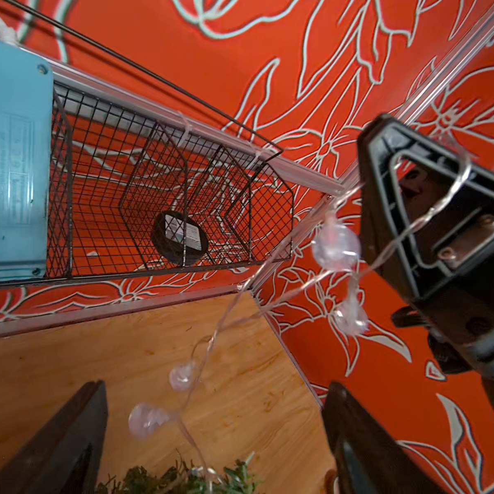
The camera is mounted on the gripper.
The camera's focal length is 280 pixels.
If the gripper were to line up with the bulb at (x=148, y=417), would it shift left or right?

Left, that's it.

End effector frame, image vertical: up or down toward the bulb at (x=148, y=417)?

Down from the camera's view.

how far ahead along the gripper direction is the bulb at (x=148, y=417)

About 22.2 cm, forward only.

